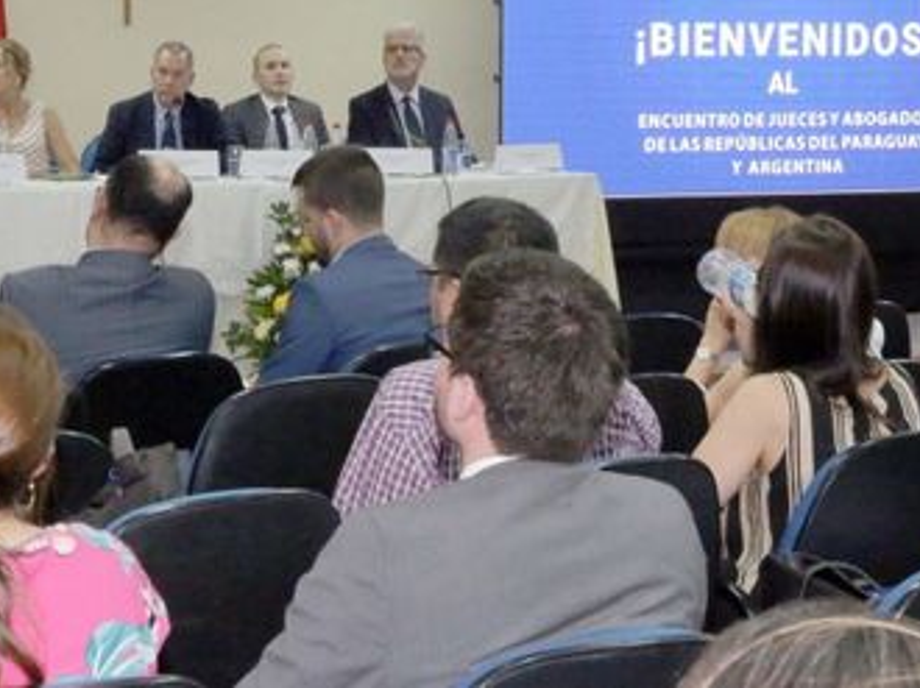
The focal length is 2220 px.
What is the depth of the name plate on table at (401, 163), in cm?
860.9
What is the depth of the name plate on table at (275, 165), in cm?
828.1
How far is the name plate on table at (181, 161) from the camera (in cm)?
823.4
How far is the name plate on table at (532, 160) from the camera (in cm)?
898.4
